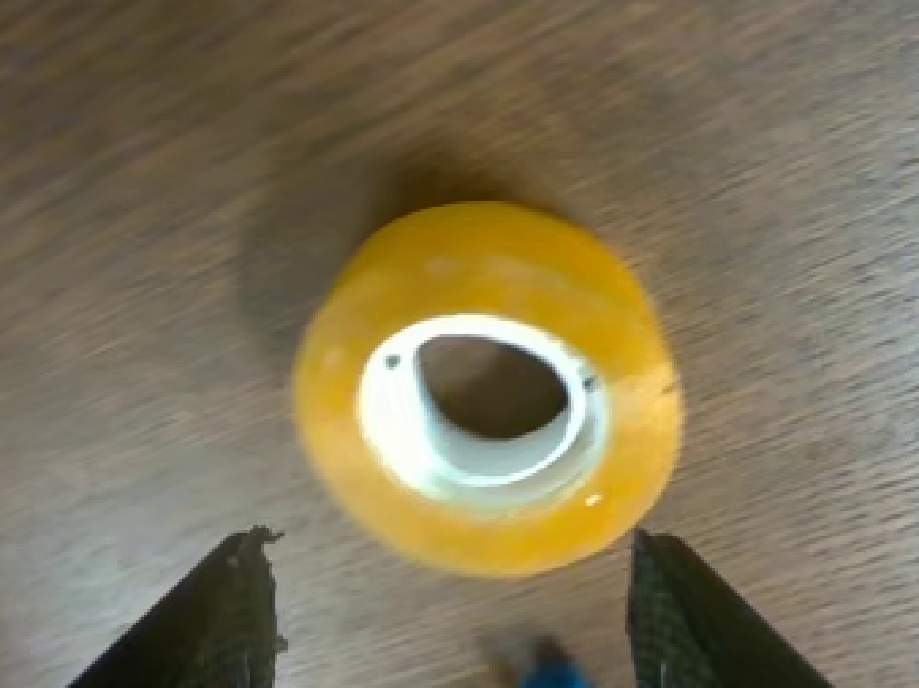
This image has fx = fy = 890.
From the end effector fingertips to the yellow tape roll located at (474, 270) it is 1.7 inches.
